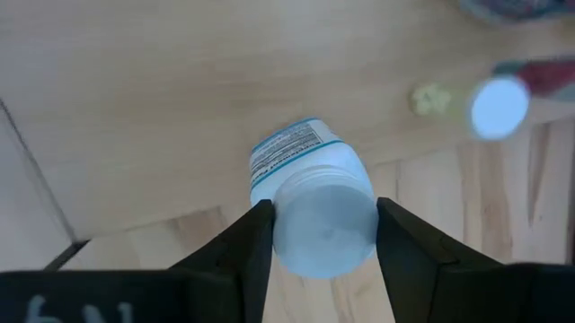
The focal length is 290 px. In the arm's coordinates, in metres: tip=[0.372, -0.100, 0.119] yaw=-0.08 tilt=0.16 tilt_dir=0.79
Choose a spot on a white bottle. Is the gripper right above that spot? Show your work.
White bottle: at (296, 185)
Where the gripper would land: (321, 211)
Error right in the image ~ -0.010 m
Error up in the image ~ 0.012 m
Image right, in the arm's axes = (cos(yaw), sin(yaw)) = (cos(-0.08), sin(-0.08)) = (0.997, -0.080)
Image up, in the arm's axes = (-sin(yaw), cos(yaw)) = (0.080, 0.997)
Move = error right * image right + error up * image up = -0.010 * (0.997, -0.080) + 0.012 * (0.080, 0.997) = (-0.009, 0.013) m
Goal = tip + move = (0.372, -0.100) + (-0.009, 0.013) = (0.363, -0.087) m
Length of the move = sqrt((-0.009)**2 + 0.013**2) = 0.016 m
Lined up (within 0.02 m)? 0.016 < 0.02, so yes
